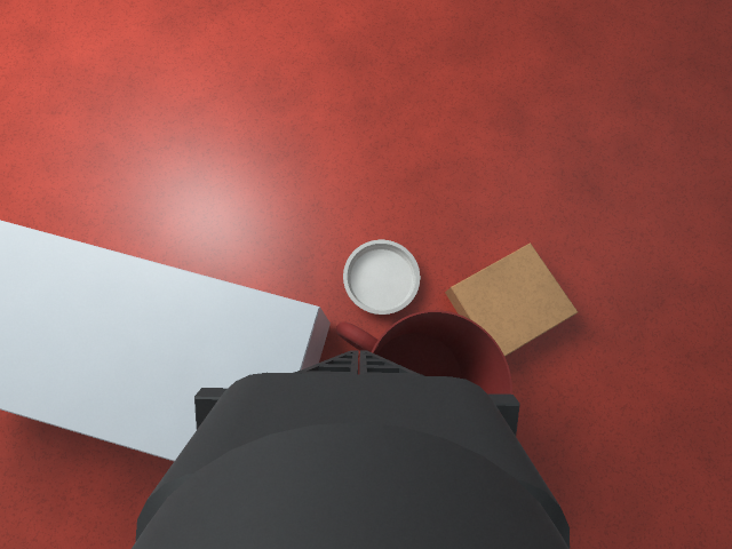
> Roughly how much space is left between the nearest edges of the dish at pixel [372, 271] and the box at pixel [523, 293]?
2.4 centimeters.
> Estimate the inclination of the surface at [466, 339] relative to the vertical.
2°.
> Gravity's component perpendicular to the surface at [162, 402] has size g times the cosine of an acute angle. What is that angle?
0°.
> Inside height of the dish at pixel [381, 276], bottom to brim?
0.9 centimeters.
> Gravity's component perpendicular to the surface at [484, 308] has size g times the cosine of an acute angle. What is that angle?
0°.
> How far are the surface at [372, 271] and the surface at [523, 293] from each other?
12.5 centimeters.
